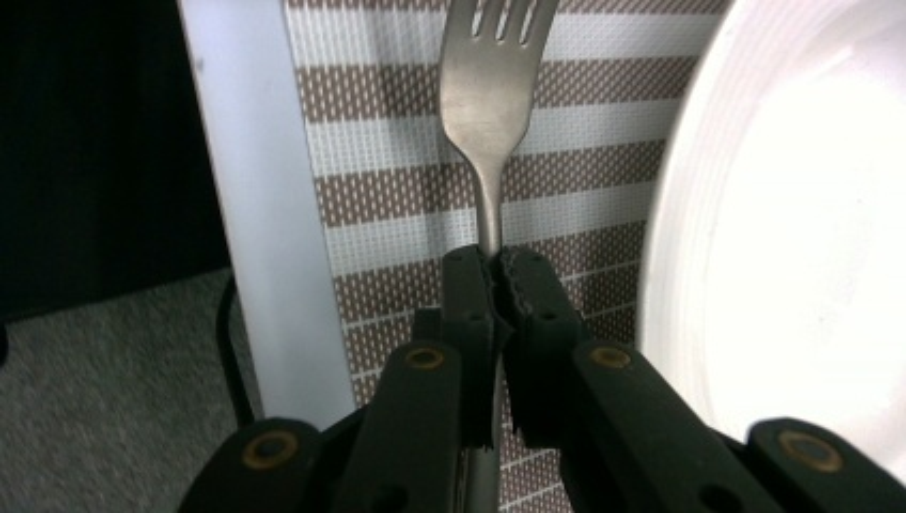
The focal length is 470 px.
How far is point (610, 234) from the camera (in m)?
0.130
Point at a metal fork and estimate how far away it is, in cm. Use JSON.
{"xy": [492, 86], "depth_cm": 8.5}
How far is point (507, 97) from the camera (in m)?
0.086
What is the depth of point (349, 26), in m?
0.098
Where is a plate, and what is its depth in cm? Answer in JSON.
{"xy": [802, 214], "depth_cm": 15.1}
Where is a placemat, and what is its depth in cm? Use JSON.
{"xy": [385, 193], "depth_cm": 10.6}
